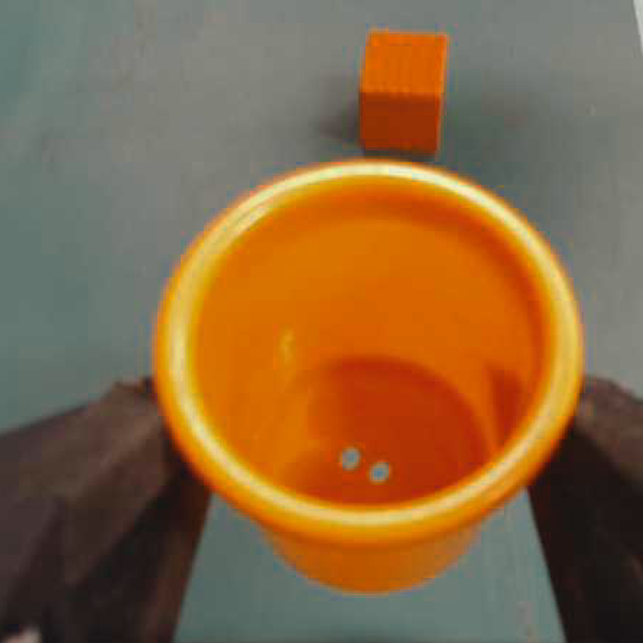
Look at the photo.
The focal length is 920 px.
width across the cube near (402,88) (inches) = 1
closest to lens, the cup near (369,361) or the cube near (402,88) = cup
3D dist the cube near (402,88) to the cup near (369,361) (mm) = 131
